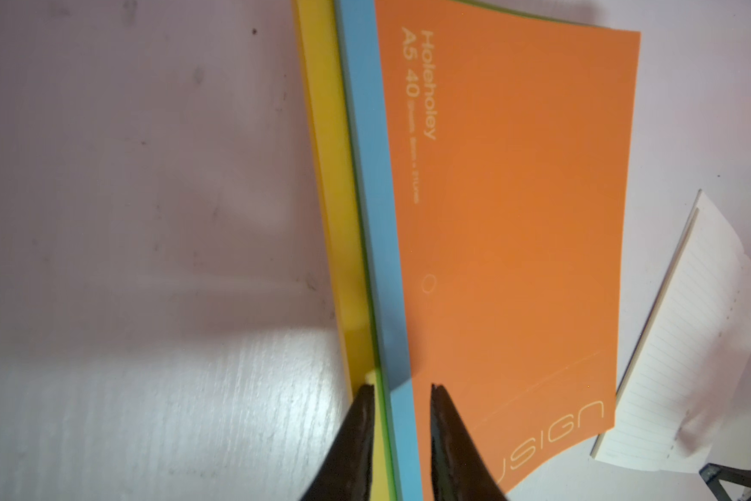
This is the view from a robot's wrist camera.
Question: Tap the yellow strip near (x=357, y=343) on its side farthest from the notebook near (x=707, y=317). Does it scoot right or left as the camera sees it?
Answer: right

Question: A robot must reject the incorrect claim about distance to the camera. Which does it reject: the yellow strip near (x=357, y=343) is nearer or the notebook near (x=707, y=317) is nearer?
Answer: the notebook is nearer

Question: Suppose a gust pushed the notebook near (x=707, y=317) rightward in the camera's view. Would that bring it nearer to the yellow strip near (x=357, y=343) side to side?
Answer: no

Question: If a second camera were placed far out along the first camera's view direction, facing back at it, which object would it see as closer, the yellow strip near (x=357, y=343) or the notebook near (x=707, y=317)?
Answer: the notebook

